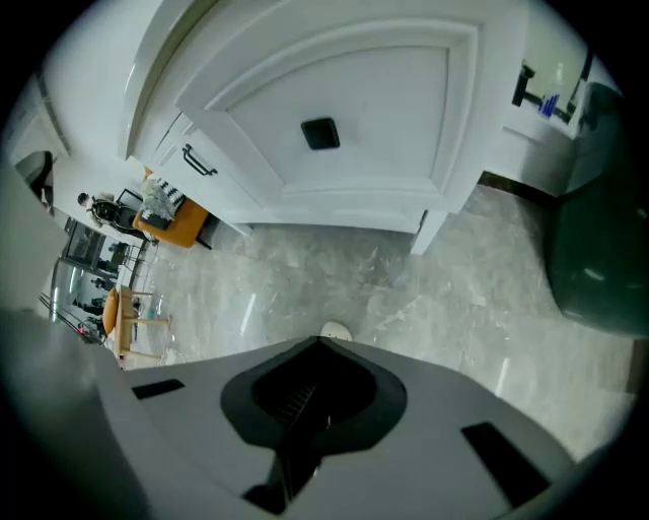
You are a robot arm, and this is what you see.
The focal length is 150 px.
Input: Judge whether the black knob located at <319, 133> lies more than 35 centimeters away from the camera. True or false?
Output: false
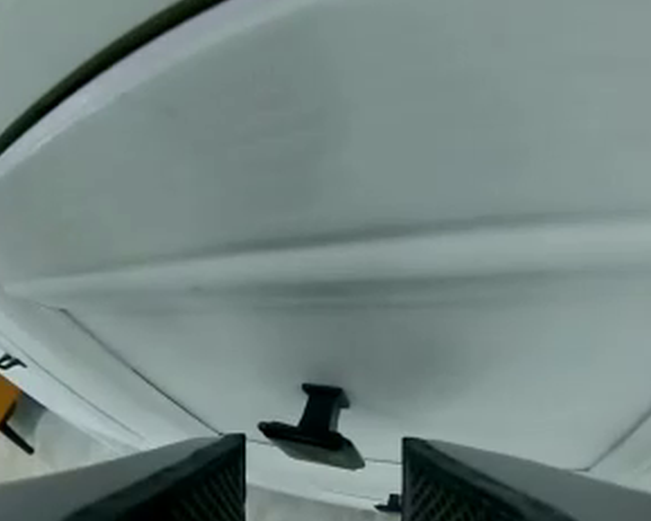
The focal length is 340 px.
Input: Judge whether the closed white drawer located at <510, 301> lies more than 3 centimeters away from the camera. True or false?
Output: true
